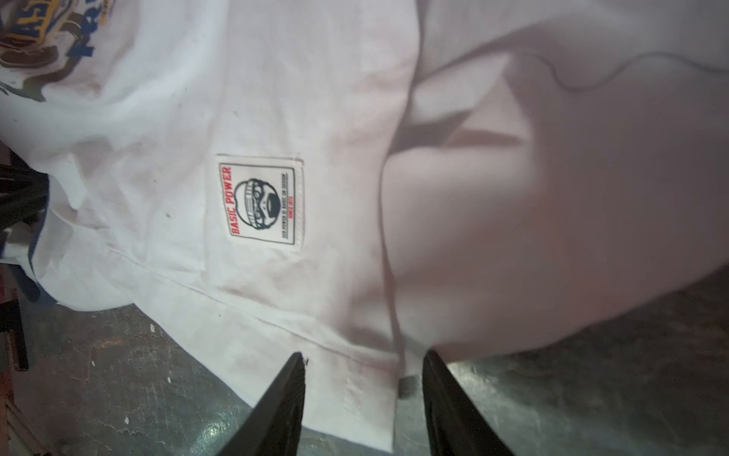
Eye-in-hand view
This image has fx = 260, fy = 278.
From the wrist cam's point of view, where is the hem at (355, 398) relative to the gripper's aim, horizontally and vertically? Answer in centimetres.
left by 0.1 cm and down by 3.0 cm
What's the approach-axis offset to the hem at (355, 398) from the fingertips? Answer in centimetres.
0.7 cm
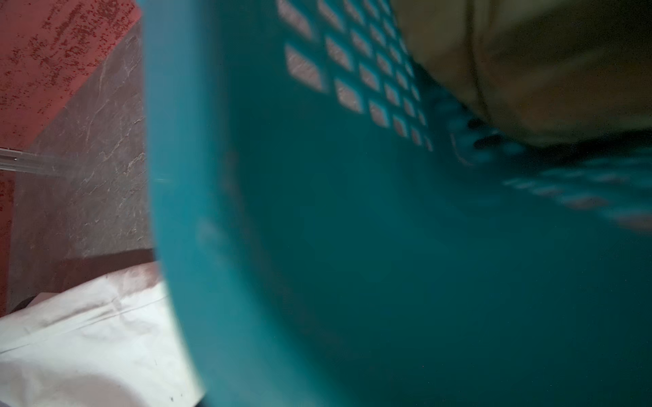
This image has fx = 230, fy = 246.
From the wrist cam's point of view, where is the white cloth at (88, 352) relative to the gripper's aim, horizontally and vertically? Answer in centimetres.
left by 22.9 cm and down by 14.1 cm
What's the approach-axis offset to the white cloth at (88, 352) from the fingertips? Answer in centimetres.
7.8 cm
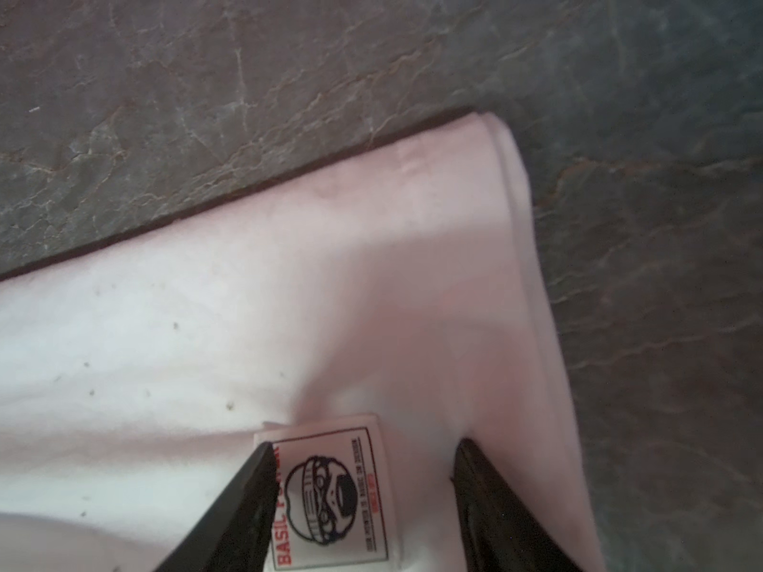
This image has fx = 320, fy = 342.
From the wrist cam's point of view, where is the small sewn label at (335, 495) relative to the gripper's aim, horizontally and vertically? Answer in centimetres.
left by 0.7 cm and down by 1.3 cm
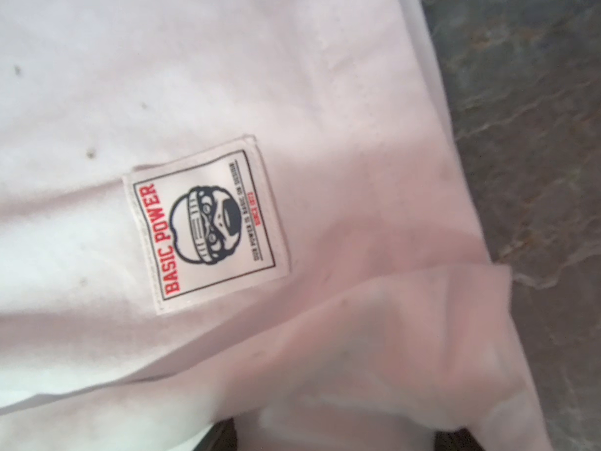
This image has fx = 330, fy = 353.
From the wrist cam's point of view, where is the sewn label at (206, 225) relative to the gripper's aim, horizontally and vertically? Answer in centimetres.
left by 3.3 cm and up by 5.1 cm
